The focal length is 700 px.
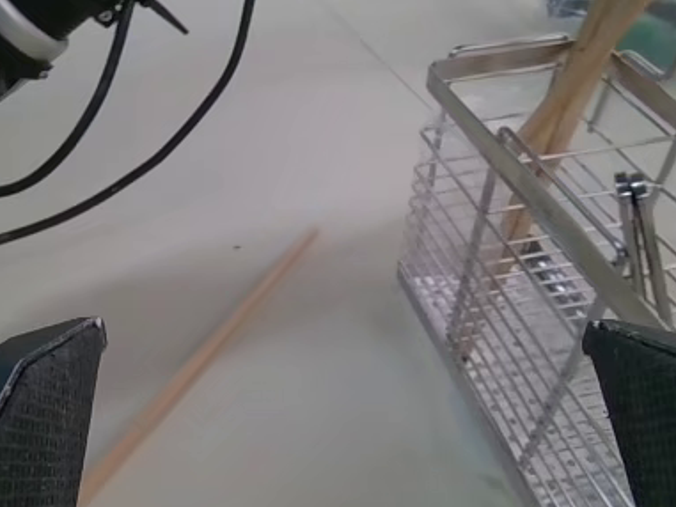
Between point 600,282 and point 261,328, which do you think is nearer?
point 600,282

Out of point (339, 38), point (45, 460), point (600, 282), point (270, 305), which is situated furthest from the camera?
point (339, 38)

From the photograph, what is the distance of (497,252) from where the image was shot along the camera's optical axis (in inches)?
12.54

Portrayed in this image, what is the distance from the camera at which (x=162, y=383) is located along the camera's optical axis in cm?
34.3

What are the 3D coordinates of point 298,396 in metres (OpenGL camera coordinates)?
(-0.020, -0.071, -0.344)

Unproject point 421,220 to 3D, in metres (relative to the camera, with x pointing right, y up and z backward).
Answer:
(0.042, 0.017, -0.377)

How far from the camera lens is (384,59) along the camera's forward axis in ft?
2.057

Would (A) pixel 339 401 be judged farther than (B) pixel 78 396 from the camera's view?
Yes

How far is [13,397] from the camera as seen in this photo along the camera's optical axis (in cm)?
6.7

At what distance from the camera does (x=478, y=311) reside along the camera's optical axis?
34.4 cm

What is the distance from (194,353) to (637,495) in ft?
0.948

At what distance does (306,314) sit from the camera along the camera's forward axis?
0.387 meters

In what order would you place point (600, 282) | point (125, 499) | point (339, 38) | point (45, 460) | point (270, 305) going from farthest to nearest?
point (339, 38)
point (270, 305)
point (125, 499)
point (600, 282)
point (45, 460)

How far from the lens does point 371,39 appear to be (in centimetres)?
65.3

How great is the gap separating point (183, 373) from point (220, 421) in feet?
0.116

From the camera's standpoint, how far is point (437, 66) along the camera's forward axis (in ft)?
1.029

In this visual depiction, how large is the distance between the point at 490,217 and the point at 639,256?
0.089 m

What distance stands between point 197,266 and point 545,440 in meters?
0.213

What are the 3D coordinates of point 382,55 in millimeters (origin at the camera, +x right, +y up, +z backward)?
(36, 172, -630)

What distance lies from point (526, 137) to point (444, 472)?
0.156 m

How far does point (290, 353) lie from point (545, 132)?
0.161 m

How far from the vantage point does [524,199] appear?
0.838ft

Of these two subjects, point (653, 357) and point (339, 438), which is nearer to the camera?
point (653, 357)
